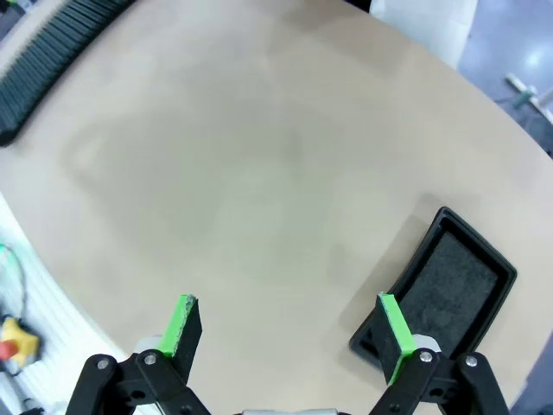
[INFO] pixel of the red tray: not in frame
